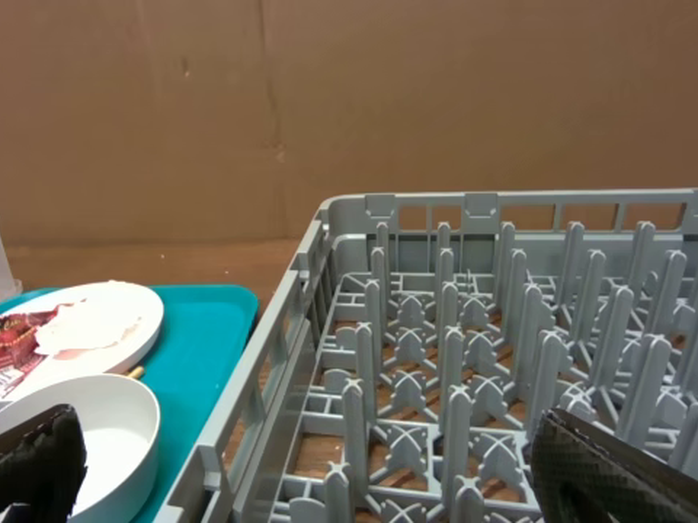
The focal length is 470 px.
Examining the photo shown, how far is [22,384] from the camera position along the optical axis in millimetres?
381

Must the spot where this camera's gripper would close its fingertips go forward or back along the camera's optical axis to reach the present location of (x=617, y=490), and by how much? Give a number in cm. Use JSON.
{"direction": "back", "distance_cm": 2.0}

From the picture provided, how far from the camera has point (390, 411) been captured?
0.33 m

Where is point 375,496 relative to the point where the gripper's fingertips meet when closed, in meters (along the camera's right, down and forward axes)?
(0.024, 0.100, 0.177)

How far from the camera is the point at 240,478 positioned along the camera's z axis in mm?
224

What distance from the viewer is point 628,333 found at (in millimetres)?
402

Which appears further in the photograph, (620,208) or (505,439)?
(620,208)

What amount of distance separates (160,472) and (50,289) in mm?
321

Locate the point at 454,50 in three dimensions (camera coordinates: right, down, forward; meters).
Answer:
(0.114, -0.232, 0.527)

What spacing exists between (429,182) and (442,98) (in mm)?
101

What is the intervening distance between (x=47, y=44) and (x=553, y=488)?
686mm

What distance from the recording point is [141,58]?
0.55 meters

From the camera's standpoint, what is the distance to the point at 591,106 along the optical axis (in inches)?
21.54

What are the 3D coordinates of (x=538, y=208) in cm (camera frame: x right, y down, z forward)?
(19.7, -5.6, 51.3)

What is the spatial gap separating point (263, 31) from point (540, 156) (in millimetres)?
352

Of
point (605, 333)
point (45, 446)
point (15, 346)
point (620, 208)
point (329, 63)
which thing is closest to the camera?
point (45, 446)

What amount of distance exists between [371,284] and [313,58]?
1.070 feet

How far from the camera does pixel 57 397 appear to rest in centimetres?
31.1

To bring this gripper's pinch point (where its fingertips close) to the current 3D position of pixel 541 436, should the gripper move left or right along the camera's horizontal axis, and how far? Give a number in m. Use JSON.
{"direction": "right", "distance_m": 0.047}

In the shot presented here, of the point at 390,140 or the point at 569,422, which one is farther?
the point at 390,140

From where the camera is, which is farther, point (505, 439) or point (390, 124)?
point (390, 124)

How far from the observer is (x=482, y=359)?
1.228ft

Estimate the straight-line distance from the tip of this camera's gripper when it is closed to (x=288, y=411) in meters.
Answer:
0.21

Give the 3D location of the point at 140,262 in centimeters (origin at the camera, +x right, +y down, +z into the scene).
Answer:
(-28.0, 0.1, 60.9)

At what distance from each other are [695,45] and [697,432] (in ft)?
1.53

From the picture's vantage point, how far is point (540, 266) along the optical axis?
472mm

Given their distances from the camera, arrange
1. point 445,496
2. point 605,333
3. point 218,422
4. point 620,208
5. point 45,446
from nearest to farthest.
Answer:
1. point 45,446
2. point 218,422
3. point 445,496
4. point 605,333
5. point 620,208
